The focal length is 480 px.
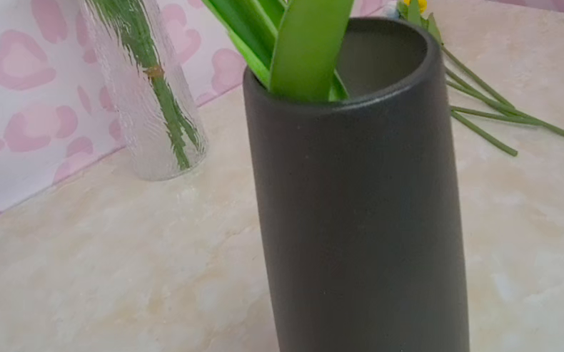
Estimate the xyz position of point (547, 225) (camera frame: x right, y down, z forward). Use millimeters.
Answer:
(204, 34, 364)

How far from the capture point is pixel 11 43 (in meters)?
0.503

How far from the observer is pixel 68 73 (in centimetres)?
54.6

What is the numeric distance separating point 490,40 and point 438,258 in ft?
1.727

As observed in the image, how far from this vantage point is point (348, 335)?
182 millimetres

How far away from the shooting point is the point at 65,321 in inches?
15.45

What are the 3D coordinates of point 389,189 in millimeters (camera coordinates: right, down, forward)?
(34, 3, 150)

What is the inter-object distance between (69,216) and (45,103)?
13.5 cm

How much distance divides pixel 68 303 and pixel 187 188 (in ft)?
0.464

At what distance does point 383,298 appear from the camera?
171 mm

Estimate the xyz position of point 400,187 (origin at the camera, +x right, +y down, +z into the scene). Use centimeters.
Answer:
(3.7, 0.3, 15.1)

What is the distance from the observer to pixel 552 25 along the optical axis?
608 millimetres

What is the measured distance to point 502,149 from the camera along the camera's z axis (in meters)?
0.441

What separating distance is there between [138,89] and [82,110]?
0.139 metres

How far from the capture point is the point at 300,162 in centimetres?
14.9

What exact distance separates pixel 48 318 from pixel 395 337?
31.7 centimetres

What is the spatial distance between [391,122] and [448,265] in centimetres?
6.7

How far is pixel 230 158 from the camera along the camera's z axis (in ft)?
1.700
